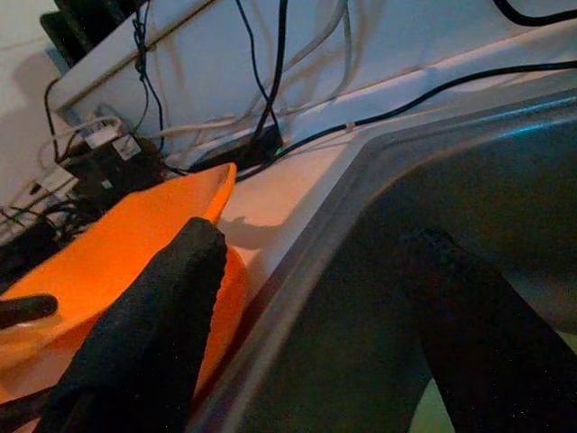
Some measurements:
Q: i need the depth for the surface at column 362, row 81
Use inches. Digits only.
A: 16
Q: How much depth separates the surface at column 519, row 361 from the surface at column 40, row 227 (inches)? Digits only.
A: 16
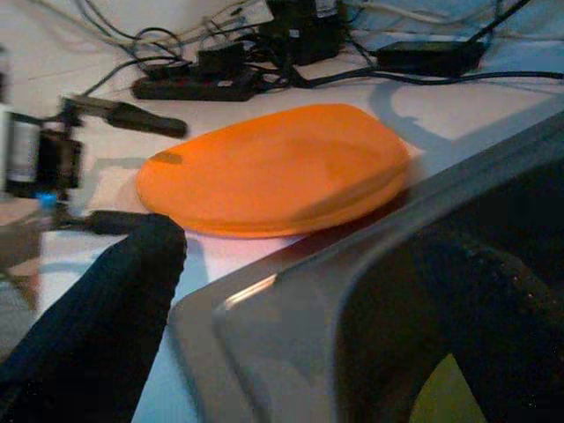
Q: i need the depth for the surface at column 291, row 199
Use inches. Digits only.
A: 11
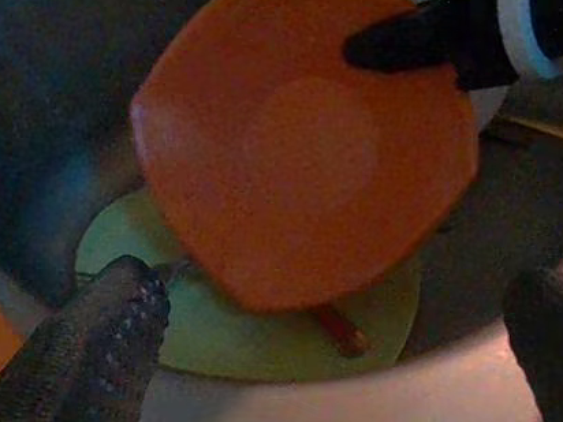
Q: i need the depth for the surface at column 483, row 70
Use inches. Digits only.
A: 10
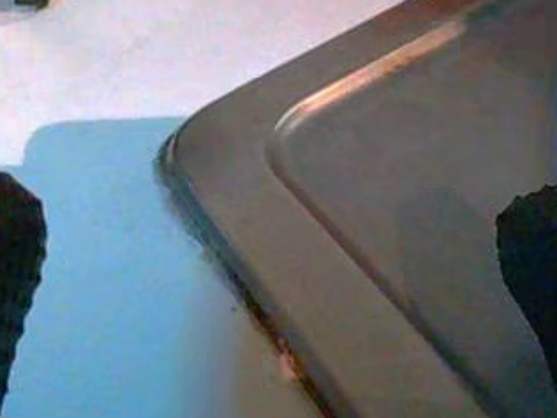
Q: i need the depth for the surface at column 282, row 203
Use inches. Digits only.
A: 6
